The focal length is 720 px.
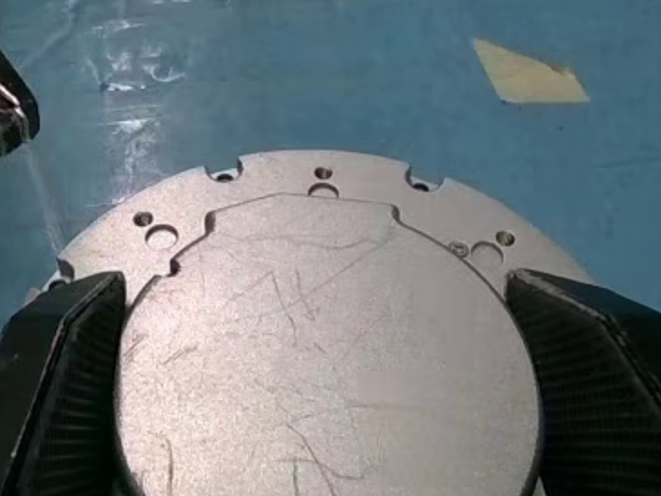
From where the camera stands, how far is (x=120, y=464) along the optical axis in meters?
0.078

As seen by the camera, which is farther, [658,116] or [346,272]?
[658,116]

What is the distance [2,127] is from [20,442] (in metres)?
0.039

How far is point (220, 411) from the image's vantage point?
8.3cm

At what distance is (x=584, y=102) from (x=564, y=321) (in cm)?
12.7

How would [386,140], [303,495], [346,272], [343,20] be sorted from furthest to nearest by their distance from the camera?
[343,20]
[386,140]
[346,272]
[303,495]

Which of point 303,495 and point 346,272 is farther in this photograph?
point 346,272

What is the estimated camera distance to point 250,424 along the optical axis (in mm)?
82

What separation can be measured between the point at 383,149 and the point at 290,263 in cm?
9.0

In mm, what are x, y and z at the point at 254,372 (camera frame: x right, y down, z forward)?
(-9, 15, 87)

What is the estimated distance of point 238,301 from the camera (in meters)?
0.094

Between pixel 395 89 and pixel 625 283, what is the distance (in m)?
0.076

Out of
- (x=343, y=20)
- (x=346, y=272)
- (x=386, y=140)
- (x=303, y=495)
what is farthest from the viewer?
(x=343, y=20)

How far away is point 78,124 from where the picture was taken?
177 millimetres

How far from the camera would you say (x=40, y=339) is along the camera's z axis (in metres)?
0.075

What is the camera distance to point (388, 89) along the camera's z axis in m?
0.196

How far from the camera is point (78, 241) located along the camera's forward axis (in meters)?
0.104

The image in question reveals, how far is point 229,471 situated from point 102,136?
12.1 cm

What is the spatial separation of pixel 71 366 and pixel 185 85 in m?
0.131

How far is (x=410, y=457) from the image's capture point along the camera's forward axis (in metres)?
0.081

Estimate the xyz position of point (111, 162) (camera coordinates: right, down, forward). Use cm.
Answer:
(-5.4, -2.1, 17.1)

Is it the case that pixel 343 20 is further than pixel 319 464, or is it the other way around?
pixel 343 20

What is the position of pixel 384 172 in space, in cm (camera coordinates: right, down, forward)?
(0.9, -1.2, 12.0)
